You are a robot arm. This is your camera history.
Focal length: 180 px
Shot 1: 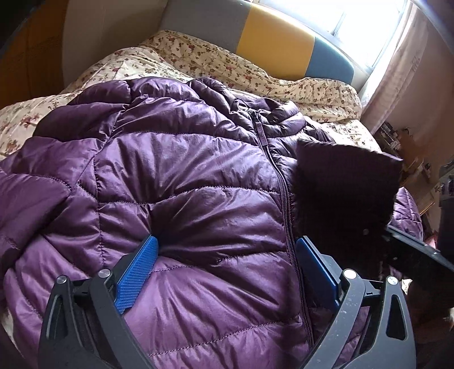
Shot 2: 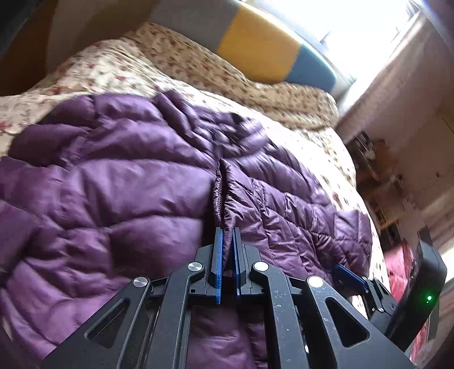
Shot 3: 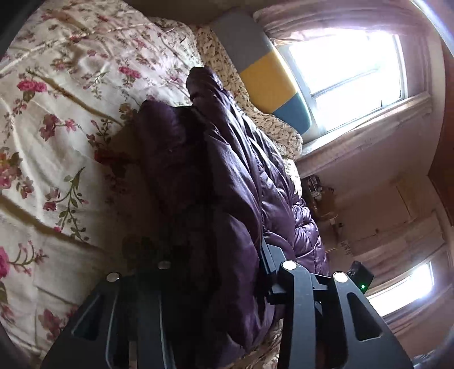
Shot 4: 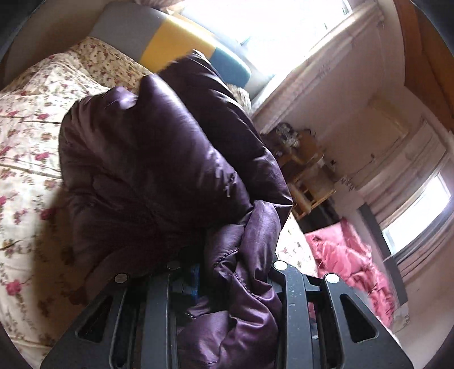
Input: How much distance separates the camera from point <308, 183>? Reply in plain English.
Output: Along the camera's viewing axis, point <308, 183> is 74 inches out.
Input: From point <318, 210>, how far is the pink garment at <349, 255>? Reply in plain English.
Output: The straight-line distance between point <318, 210> and the pink garment at <349, 255> is 55 inches.
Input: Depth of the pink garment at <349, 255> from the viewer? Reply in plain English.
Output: The camera is separated from the pink garment at <349, 255> by 34 inches.
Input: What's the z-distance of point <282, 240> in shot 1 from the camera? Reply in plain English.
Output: The estimated depth of point <282, 240> in shot 1 from the camera is 5 inches.
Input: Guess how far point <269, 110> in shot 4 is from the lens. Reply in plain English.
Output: Point <269, 110> in shot 4 sits 55 inches from the camera.
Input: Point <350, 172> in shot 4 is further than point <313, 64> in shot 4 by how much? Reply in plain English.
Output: The depth of point <350, 172> in shot 4 exceeds that of point <313, 64> in shot 4 by 45 inches.
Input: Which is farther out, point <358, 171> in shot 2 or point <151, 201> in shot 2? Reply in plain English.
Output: Given point <358, 171> in shot 2 and point <151, 201> in shot 2, the farther one from the lens is point <358, 171> in shot 2.
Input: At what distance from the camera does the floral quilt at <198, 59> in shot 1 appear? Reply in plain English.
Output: In camera coordinates, the floral quilt at <198, 59> in shot 1 has a depth of 23 inches.
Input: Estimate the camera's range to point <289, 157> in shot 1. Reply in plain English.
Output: The camera's distance to point <289, 157> in shot 1 comes out to 7 inches.
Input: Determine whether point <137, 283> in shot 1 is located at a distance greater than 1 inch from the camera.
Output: Yes
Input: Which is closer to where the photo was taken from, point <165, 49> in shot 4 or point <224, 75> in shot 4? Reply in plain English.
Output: Between point <165, 49> in shot 4 and point <224, 75> in shot 4, the one more in the foreground is point <165, 49> in shot 4.
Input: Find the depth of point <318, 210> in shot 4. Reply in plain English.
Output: Point <318, 210> in shot 4 appears at a camera distance of 86 inches.
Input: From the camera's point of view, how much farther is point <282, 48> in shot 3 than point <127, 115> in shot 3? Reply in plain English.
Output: Point <282, 48> in shot 3 is farther from the camera than point <127, 115> in shot 3 by 34 inches.
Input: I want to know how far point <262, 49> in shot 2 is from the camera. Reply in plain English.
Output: The camera's distance to point <262, 49> in shot 2 comes out to 24 inches.
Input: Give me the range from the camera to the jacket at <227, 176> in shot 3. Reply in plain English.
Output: In camera coordinates, the jacket at <227, 176> in shot 3 has a depth of 4 inches.
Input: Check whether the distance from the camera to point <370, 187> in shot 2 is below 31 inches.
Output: No
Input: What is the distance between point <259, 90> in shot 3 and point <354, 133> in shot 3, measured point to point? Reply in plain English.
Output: Going straight from point <259, 90> in shot 3 to point <354, 133> in shot 3 covers 44 inches.
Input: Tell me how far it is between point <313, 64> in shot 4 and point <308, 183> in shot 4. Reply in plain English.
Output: The actual distance between point <313, 64> in shot 4 and point <308, 183> in shot 4 is close to 51 inches.
